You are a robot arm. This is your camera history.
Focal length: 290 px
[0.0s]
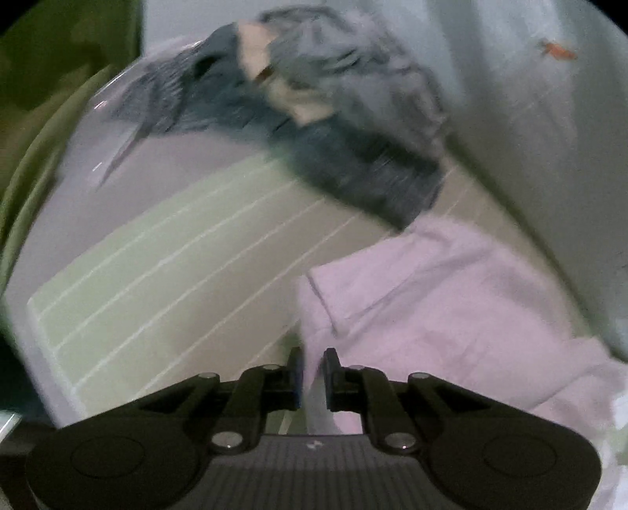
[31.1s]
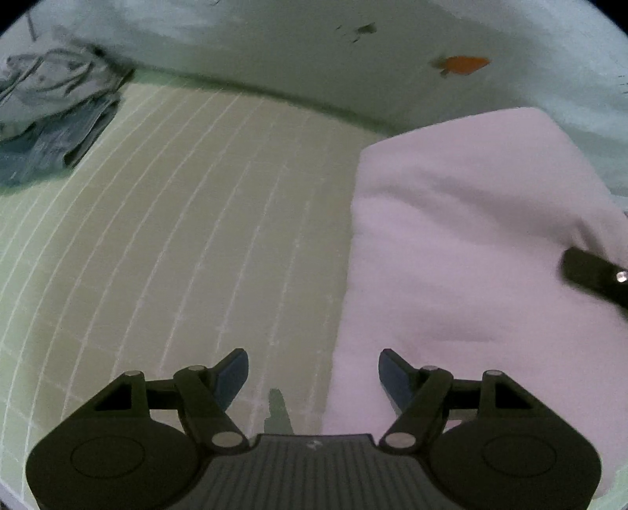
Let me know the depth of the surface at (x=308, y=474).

50 mm.

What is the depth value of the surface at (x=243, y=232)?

275 mm.

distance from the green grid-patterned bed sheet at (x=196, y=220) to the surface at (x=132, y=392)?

229 mm.

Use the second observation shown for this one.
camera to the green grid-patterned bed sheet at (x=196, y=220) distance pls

271 mm.

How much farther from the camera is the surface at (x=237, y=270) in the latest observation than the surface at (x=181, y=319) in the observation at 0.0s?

37 mm.

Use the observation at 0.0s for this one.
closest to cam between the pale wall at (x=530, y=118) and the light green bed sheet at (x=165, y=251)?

The light green bed sheet.

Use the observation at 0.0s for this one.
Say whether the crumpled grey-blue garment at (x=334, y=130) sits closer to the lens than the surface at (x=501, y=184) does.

Yes.

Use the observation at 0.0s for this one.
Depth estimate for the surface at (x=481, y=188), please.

461 mm.

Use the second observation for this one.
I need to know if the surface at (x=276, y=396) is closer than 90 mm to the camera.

No.

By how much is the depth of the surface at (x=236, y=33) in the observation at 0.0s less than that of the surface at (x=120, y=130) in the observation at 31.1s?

52 mm.

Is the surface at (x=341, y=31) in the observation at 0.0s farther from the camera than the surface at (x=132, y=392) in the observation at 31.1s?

Yes.

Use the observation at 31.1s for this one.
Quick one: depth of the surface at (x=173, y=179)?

288 mm.

